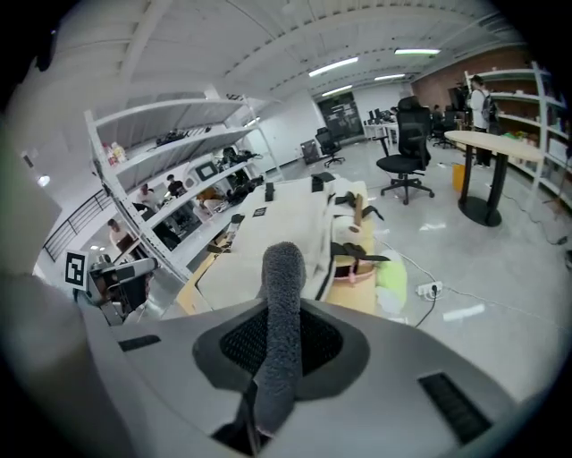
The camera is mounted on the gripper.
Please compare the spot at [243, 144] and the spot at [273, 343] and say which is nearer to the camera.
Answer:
the spot at [273, 343]
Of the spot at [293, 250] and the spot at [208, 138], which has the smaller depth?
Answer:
the spot at [293, 250]
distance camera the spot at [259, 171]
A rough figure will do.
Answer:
around 2339 mm
